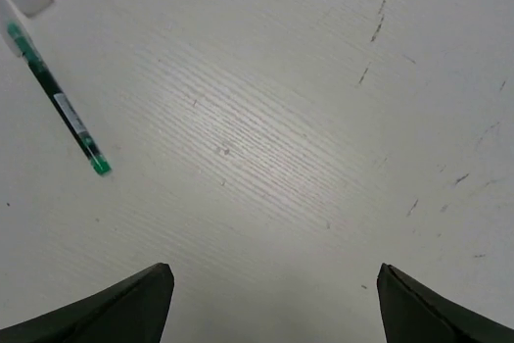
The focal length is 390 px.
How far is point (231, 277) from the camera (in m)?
0.277
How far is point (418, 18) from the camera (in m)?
0.287
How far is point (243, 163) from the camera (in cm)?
27.6
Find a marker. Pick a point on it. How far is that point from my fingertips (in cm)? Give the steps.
Where the fingertips would meet: pixel (274, 273), depth ≈ 14.9 cm
Marker: pixel (37, 65), depth ≈ 25.7 cm
Forward = object depth − fingertip depth = 25.7 − 14.9 = 10.8 cm
Right of the fingertips ≈ -16.6 cm
Down from the fingertips ≈ -12.9 cm
Total distance = √(forward² + right² + down²) = √(10.8² + (-16.6)² + (-12.9)²) = 23.6 cm
